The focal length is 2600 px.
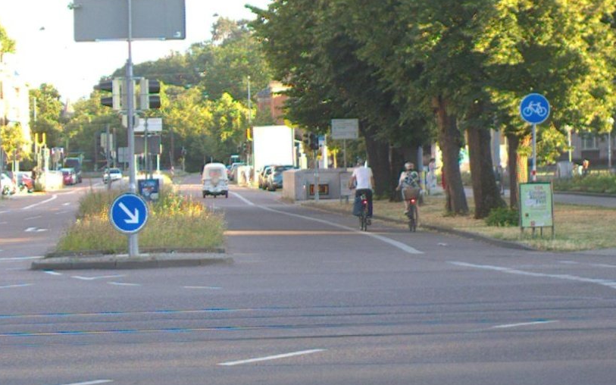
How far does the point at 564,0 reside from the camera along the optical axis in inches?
2266

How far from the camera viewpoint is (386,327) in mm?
23449

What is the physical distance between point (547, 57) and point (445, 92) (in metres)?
14.5

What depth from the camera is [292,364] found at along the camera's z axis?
19.9 metres

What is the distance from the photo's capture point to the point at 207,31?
46.1 metres

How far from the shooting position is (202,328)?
2414 cm

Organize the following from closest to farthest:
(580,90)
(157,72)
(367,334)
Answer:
(367,334) < (157,72) < (580,90)

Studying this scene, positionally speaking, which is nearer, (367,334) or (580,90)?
(367,334)

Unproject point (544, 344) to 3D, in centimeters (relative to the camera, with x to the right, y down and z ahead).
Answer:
(192, 123, 2123)

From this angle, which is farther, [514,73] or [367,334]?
[514,73]

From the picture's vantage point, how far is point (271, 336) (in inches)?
900

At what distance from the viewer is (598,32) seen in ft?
192

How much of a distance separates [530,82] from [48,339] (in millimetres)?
37835

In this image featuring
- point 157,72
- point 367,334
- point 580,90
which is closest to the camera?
point 367,334

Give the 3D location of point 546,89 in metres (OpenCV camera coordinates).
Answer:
(5.53, -2.36, 60.56)

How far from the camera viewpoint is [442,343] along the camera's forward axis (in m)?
21.5

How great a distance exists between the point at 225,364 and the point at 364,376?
1.53m

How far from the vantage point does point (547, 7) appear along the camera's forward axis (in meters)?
56.6

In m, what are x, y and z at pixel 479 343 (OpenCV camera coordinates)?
(1.43, 1.25, 21.64)

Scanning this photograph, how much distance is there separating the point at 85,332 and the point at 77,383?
5.60 meters

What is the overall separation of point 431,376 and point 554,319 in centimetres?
530

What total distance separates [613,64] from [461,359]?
125 ft
